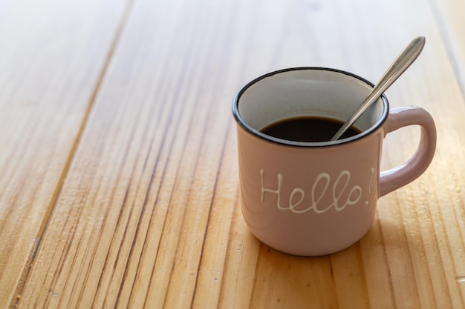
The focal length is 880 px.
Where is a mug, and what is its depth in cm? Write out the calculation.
Position in the image: (320, 170)
Edges: (261, 239), (372, 85)
Apparent span = sqrt((372 - 261)**2 + (239 - 85)**2) = 190 px
Physical span ~ 10.6 cm
Distance from the camera = focal length * physical span / apparent span = 880 * 10.6 / 190 = 49.1 cm
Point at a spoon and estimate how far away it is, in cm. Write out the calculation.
Position in the image: (386, 81)
Edges: (333, 141), (423, 36)
Apparent span = sqrt((423 - 333)**2 + (141 - 36)**2) = 138 px
Physical span ~ 7.6 cm
Distance from the camera = focal length * physical span / apparent span = 880 * 7.6 / 138 = 48.5 cm
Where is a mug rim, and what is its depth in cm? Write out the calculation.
Position in the image: (305, 144)
Edges: (232, 108), (387, 114)
Apparent span = sqrt((387 - 232)**2 + (114 - 108)**2) = 155 px
Physical span ~ 8.3 cm
Distance from the camera = focal length * physical span / apparent span = 880 * 8.3 / 155 = 47.1 cm
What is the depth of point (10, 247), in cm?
52.4
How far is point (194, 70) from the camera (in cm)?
69.2
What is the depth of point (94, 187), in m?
0.569
